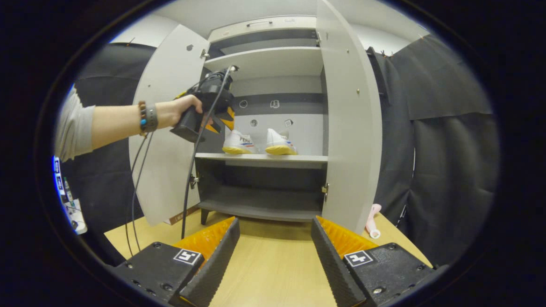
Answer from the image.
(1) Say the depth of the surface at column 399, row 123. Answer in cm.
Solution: Looks like 70.1 centimetres.
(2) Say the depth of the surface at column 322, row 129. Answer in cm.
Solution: Looks like 65.2 centimetres.
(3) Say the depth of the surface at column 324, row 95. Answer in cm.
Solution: Looks like 54.3 centimetres.
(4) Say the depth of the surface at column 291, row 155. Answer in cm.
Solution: Looks like 43.2 centimetres.
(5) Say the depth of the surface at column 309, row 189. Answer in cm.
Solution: Looks like 66.7 centimetres.
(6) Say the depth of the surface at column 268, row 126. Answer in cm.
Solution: Looks like 70.4 centimetres.
